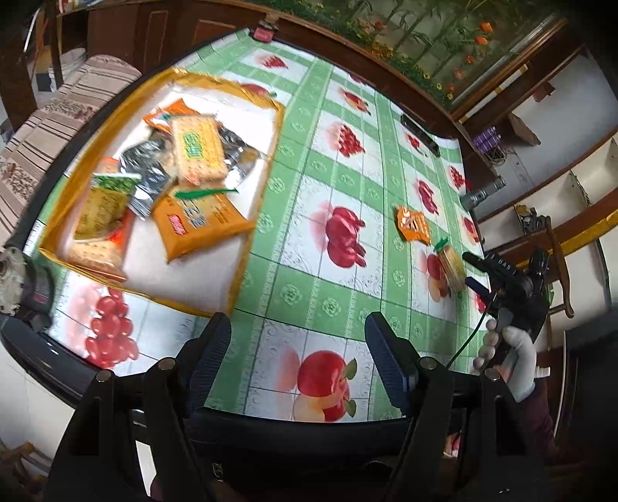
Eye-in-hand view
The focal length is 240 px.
The distance between the camera and the spot at (423, 319) comes out to 30.9 cm.
When the spot at (175, 297) and the spot at (404, 141) are compared by distance to the camera, the closer is the spot at (175, 297).
Measured from the camera, the spot at (141, 353) is 15.6 cm away.
